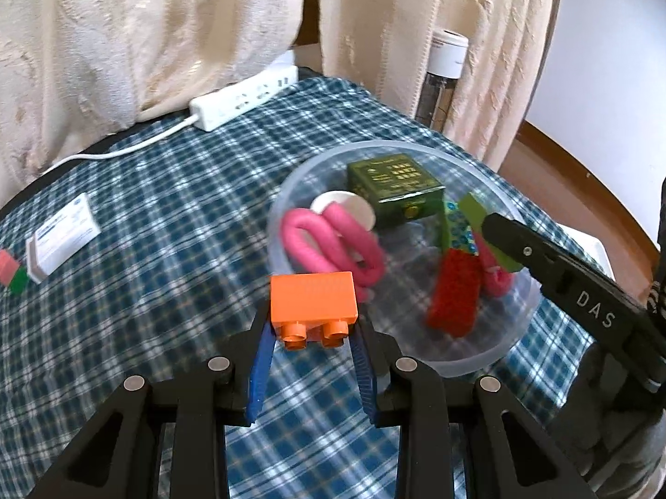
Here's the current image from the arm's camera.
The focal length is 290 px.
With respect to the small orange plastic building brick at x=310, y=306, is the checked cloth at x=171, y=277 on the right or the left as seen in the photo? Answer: left
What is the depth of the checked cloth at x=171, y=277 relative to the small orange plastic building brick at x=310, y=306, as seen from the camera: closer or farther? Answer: farther
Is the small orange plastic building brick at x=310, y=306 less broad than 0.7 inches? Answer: no
